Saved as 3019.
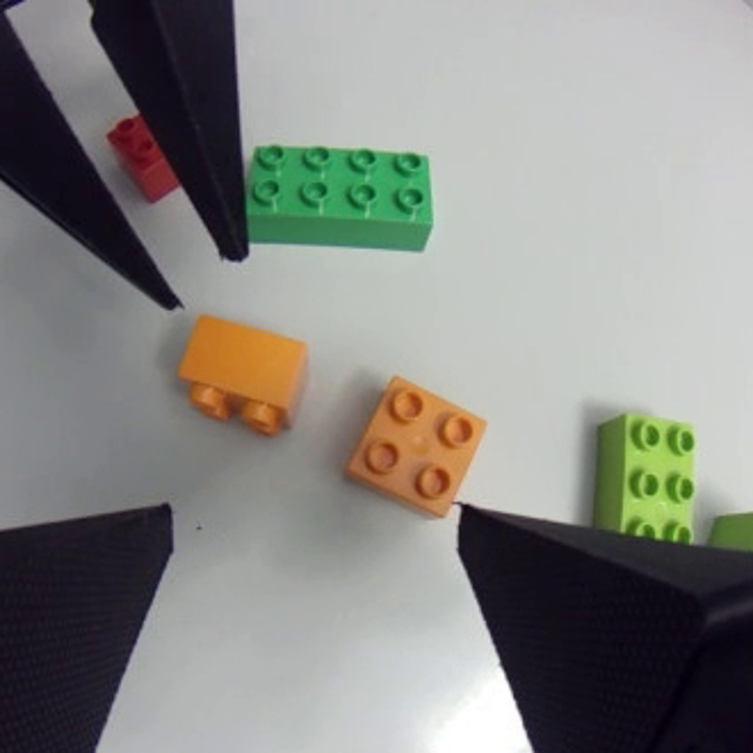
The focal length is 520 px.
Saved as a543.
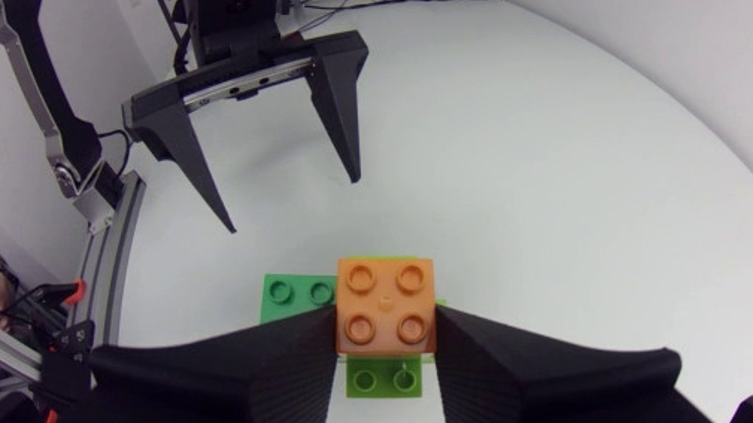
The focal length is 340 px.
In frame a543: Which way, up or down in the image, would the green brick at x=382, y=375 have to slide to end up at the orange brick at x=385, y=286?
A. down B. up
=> B. up
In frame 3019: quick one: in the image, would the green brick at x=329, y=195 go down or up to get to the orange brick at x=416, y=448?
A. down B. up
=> A. down
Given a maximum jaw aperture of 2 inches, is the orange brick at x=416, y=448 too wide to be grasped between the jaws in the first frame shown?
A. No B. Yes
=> A. No
